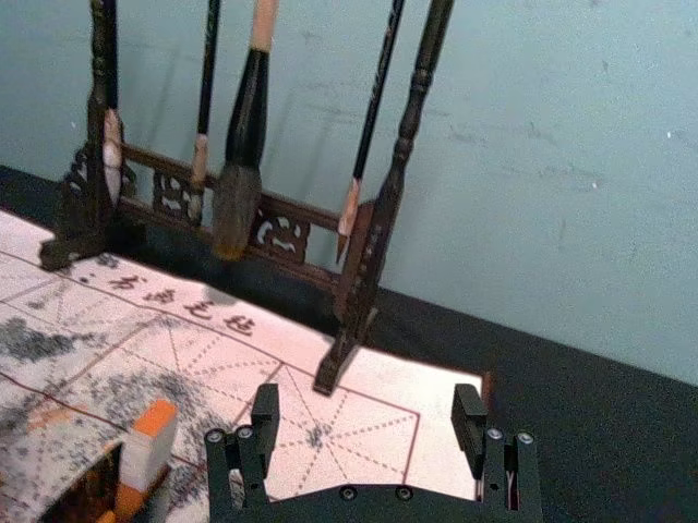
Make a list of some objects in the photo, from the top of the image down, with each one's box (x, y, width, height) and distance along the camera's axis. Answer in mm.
calligraphy brush: [212, 0, 66, 260]; 283 mm
wooden brush stand: [40, 0, 413, 396]; 361 mm
calligraphy brush: [188, 0, 32, 224]; 311 mm
calligraphy brush: [103, 0, 19, 208]; 324 mm
white calligraphy mat: [0, 212, 481, 311]; 278 mm

